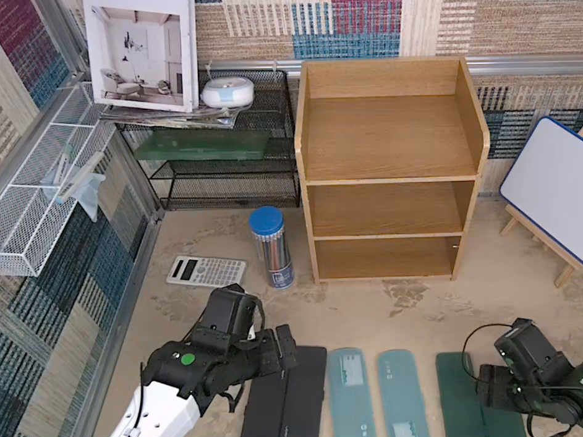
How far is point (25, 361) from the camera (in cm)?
79.6
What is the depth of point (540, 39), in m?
0.940
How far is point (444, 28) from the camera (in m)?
0.921
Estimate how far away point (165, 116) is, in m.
0.816
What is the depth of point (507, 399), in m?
0.731
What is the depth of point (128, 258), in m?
1.158
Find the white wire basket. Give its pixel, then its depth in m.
(15, 238), 0.713 m
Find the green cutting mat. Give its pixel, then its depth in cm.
(161, 143), 101.3 cm
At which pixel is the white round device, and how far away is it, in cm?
(227, 92), 88.7 cm
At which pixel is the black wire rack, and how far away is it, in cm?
(241, 165), 118.2 cm
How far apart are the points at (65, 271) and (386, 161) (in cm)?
65.0
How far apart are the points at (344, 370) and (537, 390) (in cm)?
39.6
